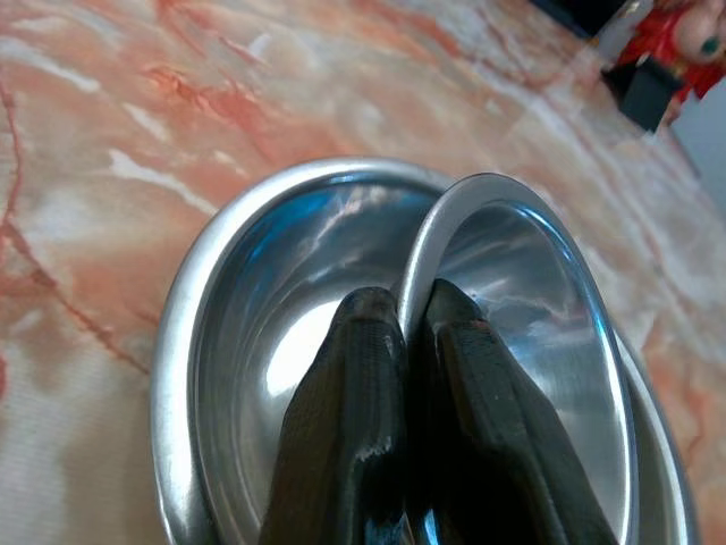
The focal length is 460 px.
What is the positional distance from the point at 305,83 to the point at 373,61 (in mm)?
81

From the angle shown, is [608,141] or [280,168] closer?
[280,168]

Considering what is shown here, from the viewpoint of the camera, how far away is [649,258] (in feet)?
1.201

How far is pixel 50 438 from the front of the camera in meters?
0.108

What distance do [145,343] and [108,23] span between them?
6.45 inches

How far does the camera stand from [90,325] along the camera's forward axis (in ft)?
0.421

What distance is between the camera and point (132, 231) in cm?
15.2

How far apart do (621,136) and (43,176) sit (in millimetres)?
580

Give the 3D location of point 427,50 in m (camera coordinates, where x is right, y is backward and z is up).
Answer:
(0.049, -0.386, 0.186)

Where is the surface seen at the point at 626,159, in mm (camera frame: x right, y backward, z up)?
(282, -500, 123)

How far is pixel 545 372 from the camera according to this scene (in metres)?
0.163

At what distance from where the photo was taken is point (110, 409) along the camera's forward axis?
117mm

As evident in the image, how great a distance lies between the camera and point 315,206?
170mm

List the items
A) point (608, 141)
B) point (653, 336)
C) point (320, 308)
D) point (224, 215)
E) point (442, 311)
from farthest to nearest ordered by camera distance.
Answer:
1. point (608, 141)
2. point (653, 336)
3. point (320, 308)
4. point (224, 215)
5. point (442, 311)

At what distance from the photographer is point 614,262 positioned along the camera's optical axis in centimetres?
32.7

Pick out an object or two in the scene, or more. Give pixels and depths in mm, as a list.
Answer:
- outer bowl (217, 329): 127 mm
- inner steel bowl (533, 329): 162 mm

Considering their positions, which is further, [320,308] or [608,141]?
[608,141]

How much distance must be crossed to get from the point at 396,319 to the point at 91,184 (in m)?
0.130
